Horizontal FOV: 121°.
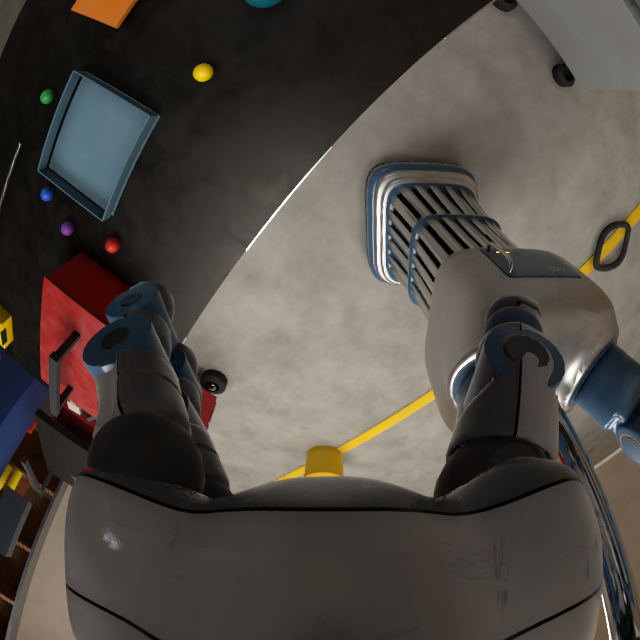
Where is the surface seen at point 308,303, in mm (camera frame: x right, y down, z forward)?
(-59, -85, 1558)

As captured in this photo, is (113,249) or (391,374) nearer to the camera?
(113,249)

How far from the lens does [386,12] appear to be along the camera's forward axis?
0.280 meters

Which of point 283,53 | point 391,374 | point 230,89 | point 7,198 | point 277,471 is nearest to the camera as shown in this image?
point 283,53

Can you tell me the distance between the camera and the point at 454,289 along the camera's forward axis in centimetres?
48.9

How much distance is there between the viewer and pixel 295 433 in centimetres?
222.9

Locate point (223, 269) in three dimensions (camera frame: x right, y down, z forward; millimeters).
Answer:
(-182, -95, 546)

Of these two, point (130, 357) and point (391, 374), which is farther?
point (391, 374)

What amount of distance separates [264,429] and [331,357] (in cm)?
92.2

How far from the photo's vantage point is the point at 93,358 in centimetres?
6.3

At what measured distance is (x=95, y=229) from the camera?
492 millimetres

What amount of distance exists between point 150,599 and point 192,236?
1.847ft

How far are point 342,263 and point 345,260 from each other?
21 millimetres

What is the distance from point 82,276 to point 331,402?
173.8 centimetres

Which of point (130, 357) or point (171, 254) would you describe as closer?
point (130, 357)

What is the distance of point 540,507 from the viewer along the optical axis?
0.029 m

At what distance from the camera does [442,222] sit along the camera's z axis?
2.663 feet

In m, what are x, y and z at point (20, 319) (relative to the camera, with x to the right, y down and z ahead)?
(-0.975, -0.002, 0.642)

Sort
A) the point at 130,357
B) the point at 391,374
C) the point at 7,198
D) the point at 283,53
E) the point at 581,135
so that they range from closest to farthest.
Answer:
1. the point at 130,357
2. the point at 283,53
3. the point at 7,198
4. the point at 581,135
5. the point at 391,374

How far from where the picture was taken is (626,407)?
30.2 cm

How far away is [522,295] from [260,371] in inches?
72.44

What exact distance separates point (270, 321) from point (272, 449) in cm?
133.5

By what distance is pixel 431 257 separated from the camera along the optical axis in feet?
2.421
